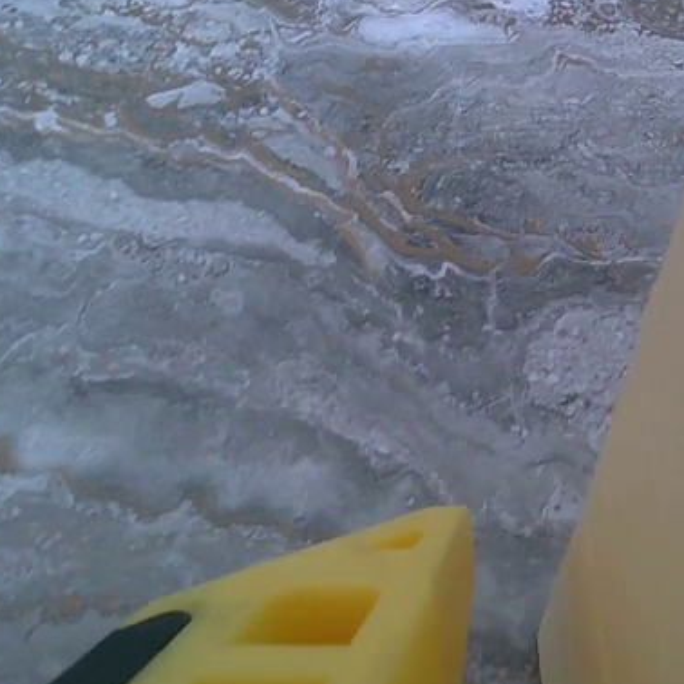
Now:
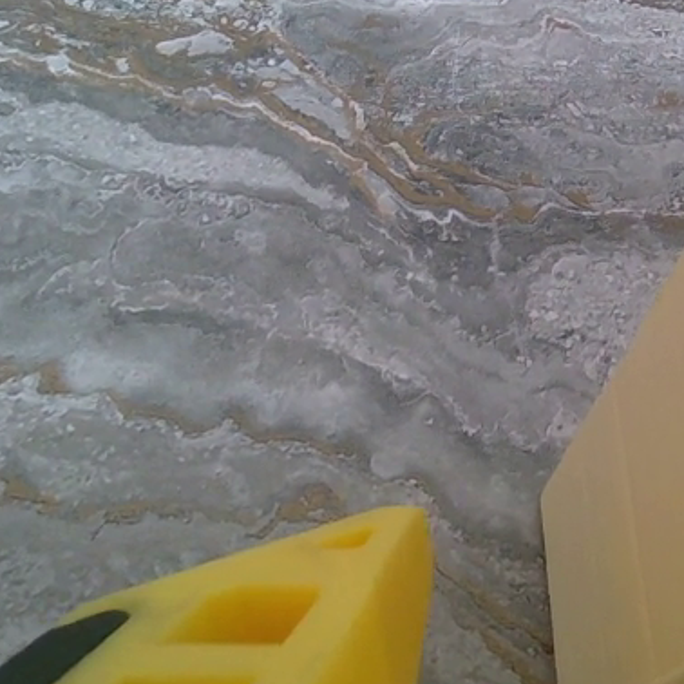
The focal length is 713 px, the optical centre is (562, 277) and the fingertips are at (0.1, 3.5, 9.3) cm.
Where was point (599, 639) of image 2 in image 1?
out of view
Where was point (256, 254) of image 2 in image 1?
[231, 315]
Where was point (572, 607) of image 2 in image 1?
out of view
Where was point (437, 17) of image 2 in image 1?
[440, 58]
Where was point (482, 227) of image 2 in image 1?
[478, 281]
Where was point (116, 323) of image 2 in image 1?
[77, 393]
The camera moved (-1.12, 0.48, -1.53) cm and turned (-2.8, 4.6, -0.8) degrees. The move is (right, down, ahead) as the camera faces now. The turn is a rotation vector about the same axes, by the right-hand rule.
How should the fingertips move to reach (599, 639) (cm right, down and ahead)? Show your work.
Match in image 1: out of view, so can't triangulate
Depth ≈ 9.7 cm
Right of the camera = (x − centre x) × depth / focal length = (599 − 562) × 9.7 / 713 = 0.5 cm
Down from the camera = (y − centre y) × depth / focal length = (639 − 277) × 9.7 / 713 = 4.9 cm
From the fingertips = (right, down, depth) − fingertips = (0.5, 4.9, 9.7) − (0.1, 3.5, 9.3) = (0.4, 1.4, 0.4) cm
Between the fingers? maybe
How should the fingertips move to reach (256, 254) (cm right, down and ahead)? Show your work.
Match in image 1: (231, 315)
Lens distortion: small
Without the rotation = (231, 315) rotated by (2.8, -4.6, 0.8) degrees = (159, 276)
Parallax in x = 159 − 256 = -97 px
Pixels from centre = 159 − 562 = -403 px
Depth = (focal length × move right − pixels from centre × move ahead) / parallax = (713 × (-1.12) − (-403) × (-1.53)) / (-97) = (-798.56 − 616.59) / (-97) = -1415.15 / (-97) = 14.6 cm
Right of the camera = (x − centre x) × depth / focal length = (256 − 562) × 14.6 / 713 = -6.3 cm
Down from the camera = (y − centre y) × depth / focal length = (254 − 277) × 14.6 / 713 = -0.5 cm
From the fingertips = (right, down, depth) − fingertips = (-6.3, -0.5, 14.6) − (0.1, 3.5, 9.3) = (-6.4, -4.0, 5.3) cm
Between the fingers? no
